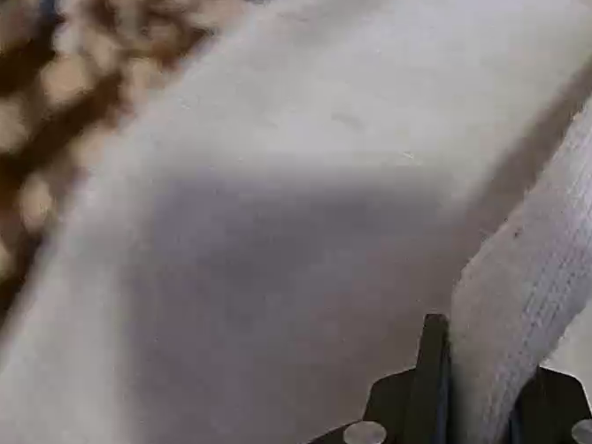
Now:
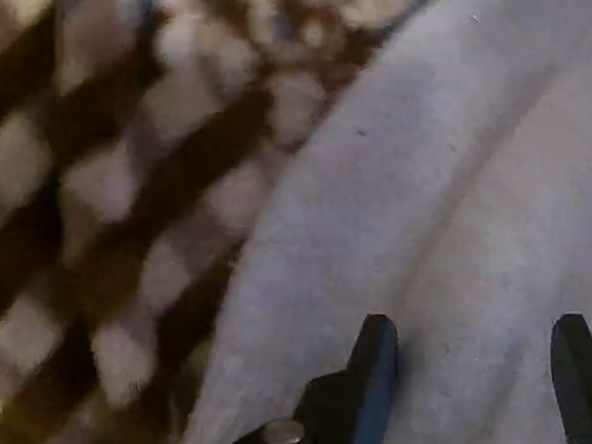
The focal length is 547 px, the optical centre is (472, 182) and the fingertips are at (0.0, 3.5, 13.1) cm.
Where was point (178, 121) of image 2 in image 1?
[61, 91]
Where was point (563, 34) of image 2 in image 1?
[398, 27]
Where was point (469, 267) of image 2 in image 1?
[289, 228]
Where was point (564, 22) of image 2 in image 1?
[400, 17]
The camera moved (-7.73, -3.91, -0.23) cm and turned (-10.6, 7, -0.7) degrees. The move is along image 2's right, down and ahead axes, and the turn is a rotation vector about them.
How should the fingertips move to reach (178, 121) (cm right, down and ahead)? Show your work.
Same point in image 1: (61, 91)
Lens distortion: too large to triangulate
Depth ≈ 11.1 cm
Right of the camera ≈ -6.7 cm
Down from the camera ≈ -1.4 cm
Offset = (right, down, depth) − fingertips = (-6.7, -1.4, 11.1) − (0.0, 3.5, 13.1) = (-6.7, -4.9, -2.0) cm
Between the fingers? no
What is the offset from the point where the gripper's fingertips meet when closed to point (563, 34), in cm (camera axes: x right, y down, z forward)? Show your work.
Same point in image 1: (398, 27)
Lens distortion: small
Without the rotation = (398, 27) rotated by (10.6, -7, 0.7) degrees = (323, -97)
Disparity in x = 323 − 563 = -240 px
Pixels from centre = 323 − 472 = -149 px
Depth = (focal length × move right − pixels from centre × move ahead) / disparity = (547 × (-7.73) − (-149) × (-0.23)) / (-240) = (-4228.31 − 34.27) / (-240) = -4262.58 / (-240) = 17.8 cm
Right of the camera ≈ 3.0 cm
Down from the camera ≈ -5.0 cm
Offset = (right, down, depth) − fingertips = (3.0, -5.0, 17.8) − (0.0, 3.5, 13.1) = (3.0, -8.5, 4.7) cm
Between the fingers? no
